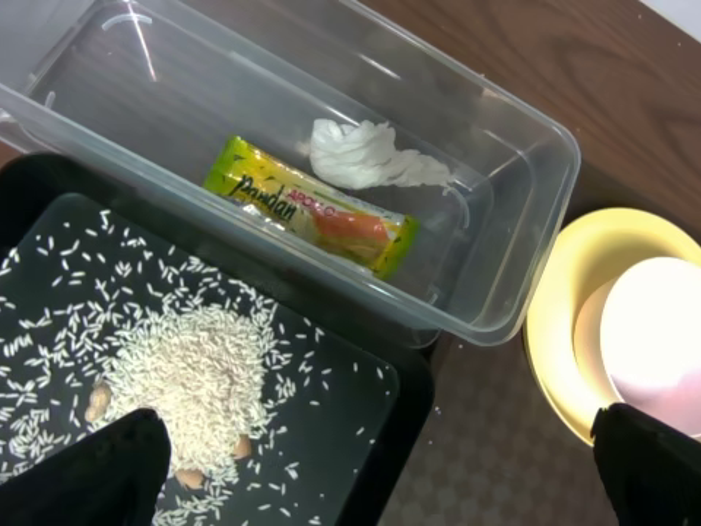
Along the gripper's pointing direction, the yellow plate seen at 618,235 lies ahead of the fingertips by 27.2 cm.
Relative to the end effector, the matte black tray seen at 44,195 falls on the left.
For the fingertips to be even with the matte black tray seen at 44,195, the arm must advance 20.0 cm.
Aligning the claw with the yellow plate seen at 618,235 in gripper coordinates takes 18.8 cm to the right and 7.1 cm down.
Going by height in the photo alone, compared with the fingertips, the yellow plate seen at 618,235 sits higher.
